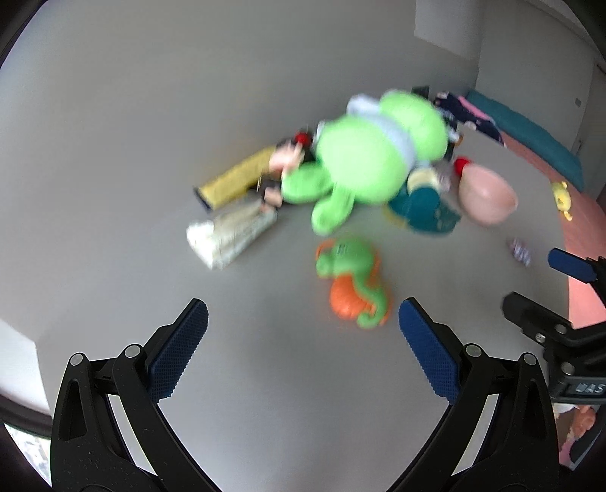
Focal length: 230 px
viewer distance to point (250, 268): 214 millimetres
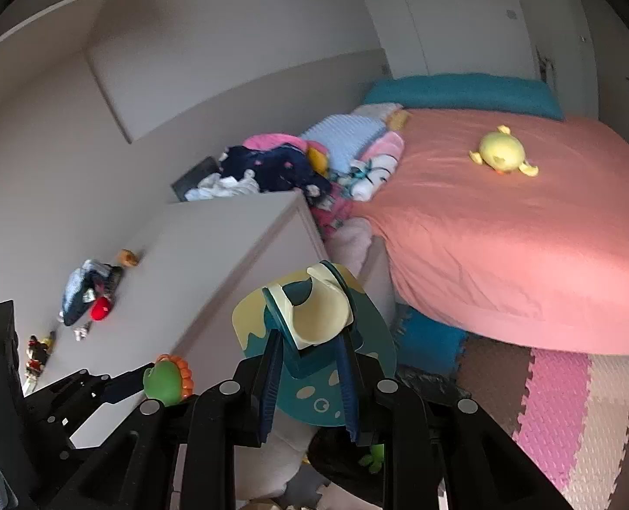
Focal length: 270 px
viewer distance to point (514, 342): 702 millimetres
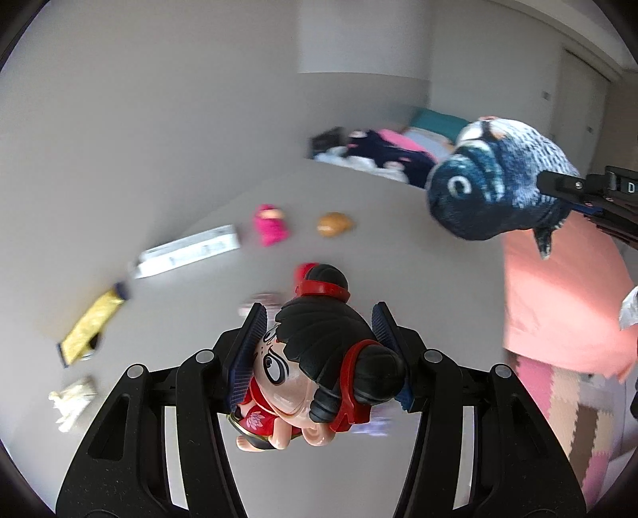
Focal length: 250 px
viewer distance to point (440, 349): 230 millimetres
